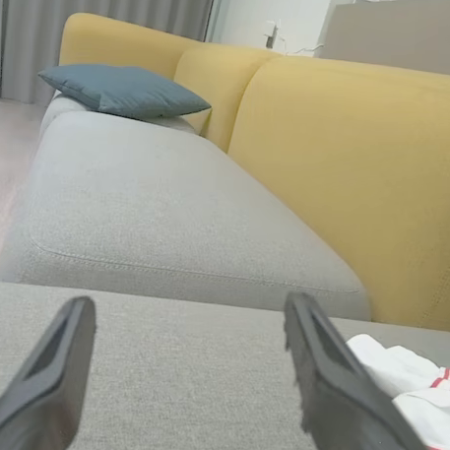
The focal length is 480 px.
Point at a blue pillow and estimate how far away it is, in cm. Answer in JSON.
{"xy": [131, 93], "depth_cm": 166.0}
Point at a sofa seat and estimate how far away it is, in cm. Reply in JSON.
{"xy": [149, 221], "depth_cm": 72.0}
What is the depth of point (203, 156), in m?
1.283
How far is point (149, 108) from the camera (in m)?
1.684
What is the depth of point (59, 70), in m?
1.810
